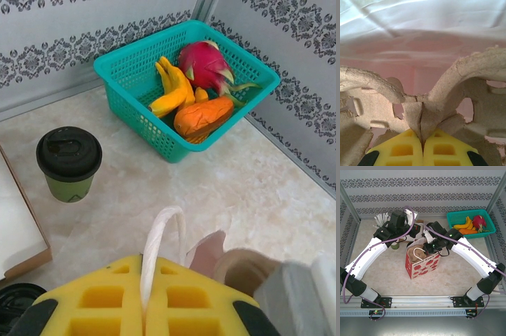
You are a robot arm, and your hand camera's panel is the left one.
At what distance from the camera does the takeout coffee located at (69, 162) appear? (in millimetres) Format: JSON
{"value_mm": 348}
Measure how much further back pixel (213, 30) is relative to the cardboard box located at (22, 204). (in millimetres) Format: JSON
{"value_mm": 286}
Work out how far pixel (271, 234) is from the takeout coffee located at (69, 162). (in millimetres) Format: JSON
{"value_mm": 389}
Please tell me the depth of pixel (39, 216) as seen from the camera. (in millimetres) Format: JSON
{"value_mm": 418}
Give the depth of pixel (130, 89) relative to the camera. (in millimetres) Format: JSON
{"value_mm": 616}
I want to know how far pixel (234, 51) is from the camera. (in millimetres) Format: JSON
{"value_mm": 662}
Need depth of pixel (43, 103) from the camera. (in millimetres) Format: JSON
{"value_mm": 552}
